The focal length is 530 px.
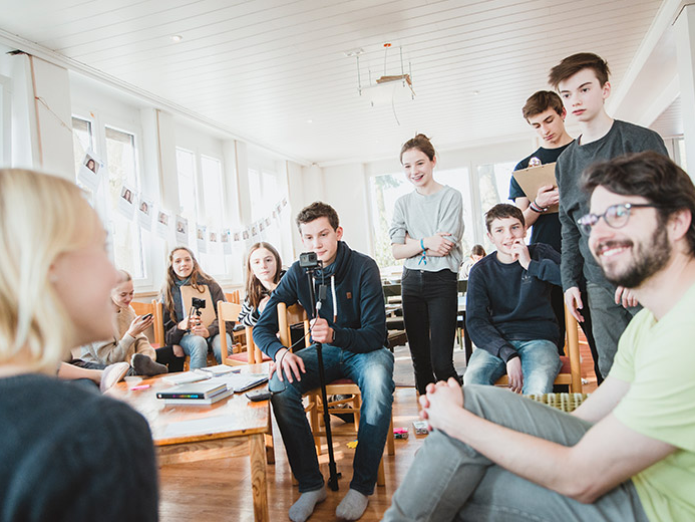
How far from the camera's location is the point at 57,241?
62cm

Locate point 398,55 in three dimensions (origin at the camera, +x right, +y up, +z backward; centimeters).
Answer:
(45, 180, -467)

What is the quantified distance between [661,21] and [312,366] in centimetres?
399

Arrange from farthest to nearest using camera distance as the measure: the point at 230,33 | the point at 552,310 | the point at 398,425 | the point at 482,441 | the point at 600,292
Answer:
the point at 230,33, the point at 398,425, the point at 552,310, the point at 600,292, the point at 482,441

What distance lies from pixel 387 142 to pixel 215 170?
2592 mm

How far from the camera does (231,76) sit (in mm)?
4821

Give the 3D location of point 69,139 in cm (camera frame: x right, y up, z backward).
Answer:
(-214, 94, -410)

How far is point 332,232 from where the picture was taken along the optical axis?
2447 mm

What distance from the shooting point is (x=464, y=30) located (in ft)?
14.0

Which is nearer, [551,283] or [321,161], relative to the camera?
[551,283]

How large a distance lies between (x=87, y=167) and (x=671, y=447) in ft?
13.8

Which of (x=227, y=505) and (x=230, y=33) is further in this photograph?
(x=230, y=33)

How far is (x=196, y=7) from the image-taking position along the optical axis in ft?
11.6

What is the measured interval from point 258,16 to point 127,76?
1.54m

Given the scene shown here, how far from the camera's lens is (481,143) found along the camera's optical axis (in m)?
8.44

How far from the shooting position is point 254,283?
3463mm

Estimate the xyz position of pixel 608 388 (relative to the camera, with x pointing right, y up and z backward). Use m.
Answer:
(0.57, -0.28, -1.17)

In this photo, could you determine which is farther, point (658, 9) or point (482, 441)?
point (658, 9)

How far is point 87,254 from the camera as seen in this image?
2.19 feet

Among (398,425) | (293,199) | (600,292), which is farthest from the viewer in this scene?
(293,199)

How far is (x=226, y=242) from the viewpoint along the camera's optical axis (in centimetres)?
627

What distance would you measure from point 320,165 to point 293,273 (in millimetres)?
6881

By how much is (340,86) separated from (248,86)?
910 millimetres
